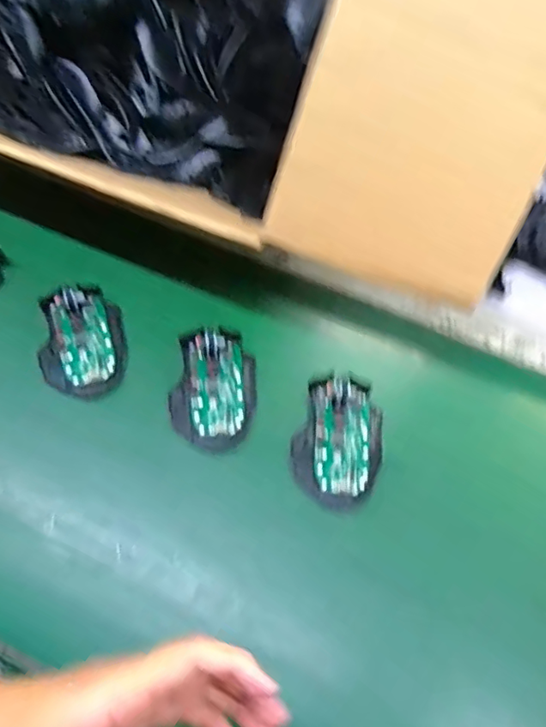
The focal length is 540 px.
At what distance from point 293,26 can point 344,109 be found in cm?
12.9

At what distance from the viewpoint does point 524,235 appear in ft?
1.939

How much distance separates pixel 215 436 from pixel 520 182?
0.987 ft

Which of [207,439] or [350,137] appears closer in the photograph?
[350,137]

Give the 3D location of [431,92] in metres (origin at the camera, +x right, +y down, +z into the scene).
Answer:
(0.110, -0.189, 0.377)

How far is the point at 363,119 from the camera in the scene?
388mm

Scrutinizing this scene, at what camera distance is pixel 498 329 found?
0.539m

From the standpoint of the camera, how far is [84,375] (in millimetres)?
469

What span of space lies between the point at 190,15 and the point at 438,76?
9.98 inches

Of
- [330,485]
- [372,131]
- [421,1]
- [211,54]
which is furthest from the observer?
[211,54]

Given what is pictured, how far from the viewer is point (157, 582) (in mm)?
391

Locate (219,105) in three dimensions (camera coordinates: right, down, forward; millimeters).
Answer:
(-50, -240, 503)

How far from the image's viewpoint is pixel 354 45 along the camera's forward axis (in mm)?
363

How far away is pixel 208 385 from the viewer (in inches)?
18.56

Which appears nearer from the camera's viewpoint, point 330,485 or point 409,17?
point 409,17

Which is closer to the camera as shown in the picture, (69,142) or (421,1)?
(421,1)

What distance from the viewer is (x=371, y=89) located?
0.378m

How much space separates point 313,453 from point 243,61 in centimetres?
34.9

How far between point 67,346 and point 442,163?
1.134 ft

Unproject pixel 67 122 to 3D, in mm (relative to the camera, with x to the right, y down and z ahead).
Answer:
(-190, -223, 500)

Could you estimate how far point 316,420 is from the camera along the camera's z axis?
46.4 cm

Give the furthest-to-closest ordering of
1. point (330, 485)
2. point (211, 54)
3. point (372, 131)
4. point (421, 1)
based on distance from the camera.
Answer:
point (211, 54) → point (330, 485) → point (372, 131) → point (421, 1)

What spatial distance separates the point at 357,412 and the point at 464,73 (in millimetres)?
268
